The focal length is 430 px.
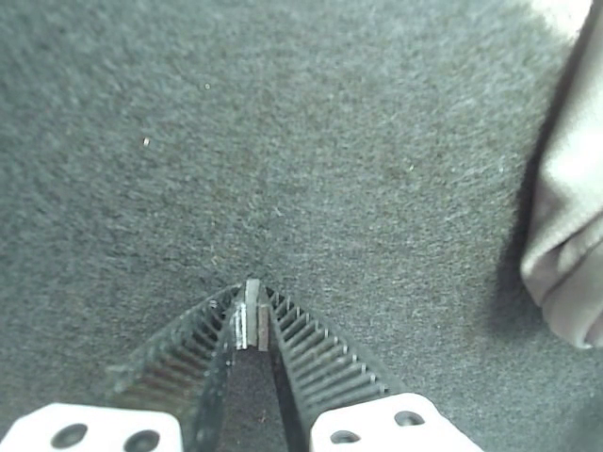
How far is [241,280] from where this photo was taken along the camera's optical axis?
0.13 m

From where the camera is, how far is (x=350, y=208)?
126 mm

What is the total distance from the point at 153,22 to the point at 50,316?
0.294ft

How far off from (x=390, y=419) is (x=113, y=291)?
8.9 centimetres

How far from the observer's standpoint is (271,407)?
14.0 cm

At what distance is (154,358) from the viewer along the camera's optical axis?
8.9 cm

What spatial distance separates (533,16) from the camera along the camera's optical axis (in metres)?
0.12

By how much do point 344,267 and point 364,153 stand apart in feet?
0.12

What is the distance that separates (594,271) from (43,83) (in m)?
0.16

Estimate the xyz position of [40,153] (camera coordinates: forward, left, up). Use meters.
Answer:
(0.115, 0.067, 0.017)

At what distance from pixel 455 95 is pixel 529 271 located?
0.201 ft

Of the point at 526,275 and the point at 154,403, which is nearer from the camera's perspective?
the point at 154,403

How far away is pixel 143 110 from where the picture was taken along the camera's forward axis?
11.3cm

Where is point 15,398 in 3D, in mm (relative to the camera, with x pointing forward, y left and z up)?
(137, 88, -57)

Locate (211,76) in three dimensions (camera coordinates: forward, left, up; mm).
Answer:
(112, 21, 37)

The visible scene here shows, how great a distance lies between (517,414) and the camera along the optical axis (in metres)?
0.16

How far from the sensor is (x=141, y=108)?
0.11 m

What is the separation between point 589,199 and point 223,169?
105 millimetres

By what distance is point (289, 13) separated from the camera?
0.11 m

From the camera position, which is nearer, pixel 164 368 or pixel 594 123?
pixel 164 368
